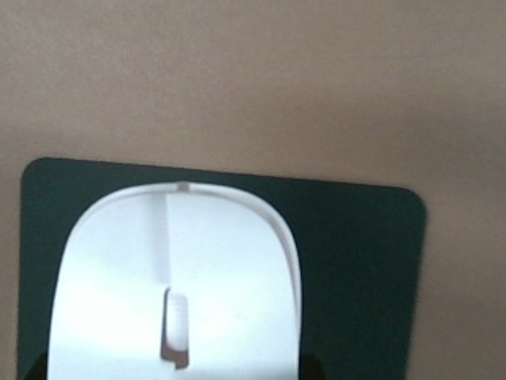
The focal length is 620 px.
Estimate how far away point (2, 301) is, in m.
0.260
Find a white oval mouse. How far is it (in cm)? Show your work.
Pixel: (176, 309)
Opposite edges: (49, 364), (296, 364)
Size in the image = 296 - 49 = 247 px
Actual size ≈ 5.6 cm
Depth = focal length * actual size / size in the image = 620 * 5.6 / 247 = 14.1 cm
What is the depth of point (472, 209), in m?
0.237
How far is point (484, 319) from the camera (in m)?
0.242
